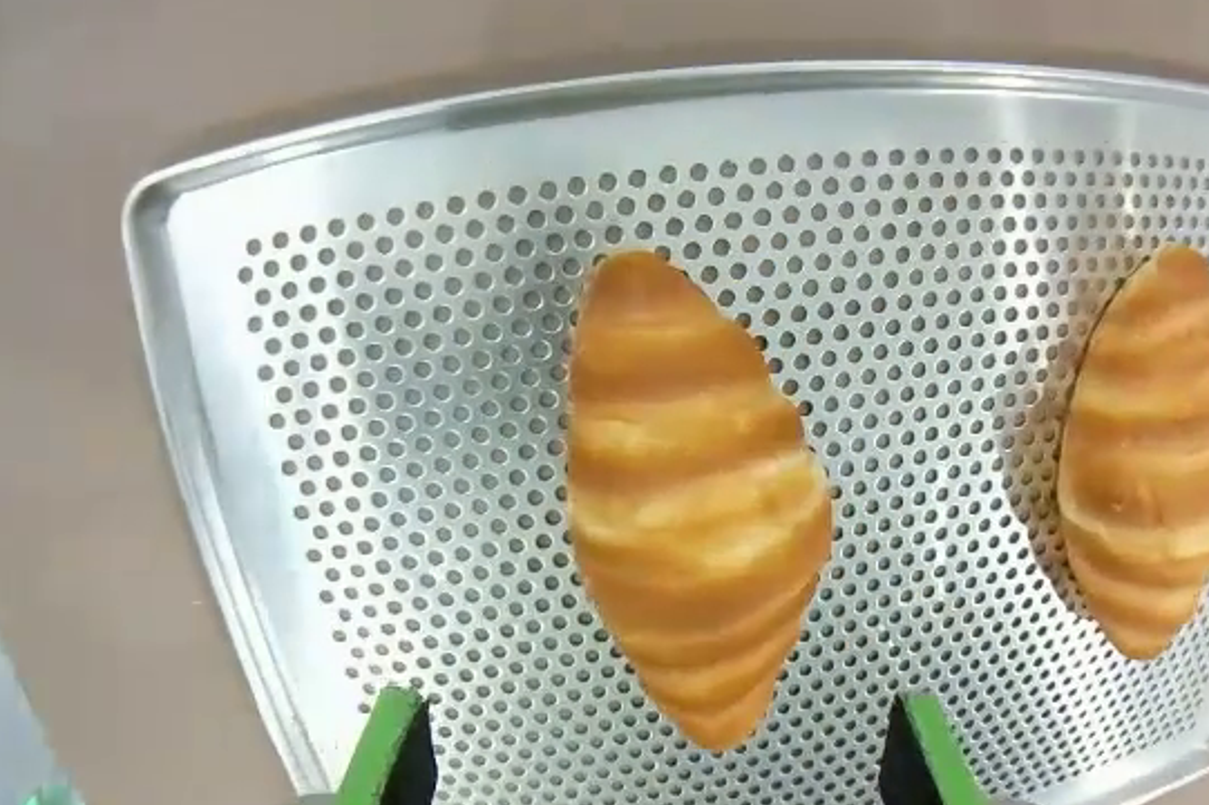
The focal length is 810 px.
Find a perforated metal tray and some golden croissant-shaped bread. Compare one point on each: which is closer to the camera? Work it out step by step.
Perforated metal tray: at (921, 229), depth ≈ 21.9 cm
Golden croissant-shaped bread: at (698, 502), depth ≈ 18.9 cm
Compare the depths: 18.9 < 21.9
Closer to the camera: golden croissant-shaped bread
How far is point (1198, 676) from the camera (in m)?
0.30
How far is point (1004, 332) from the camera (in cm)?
23.3
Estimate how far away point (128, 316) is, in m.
0.20
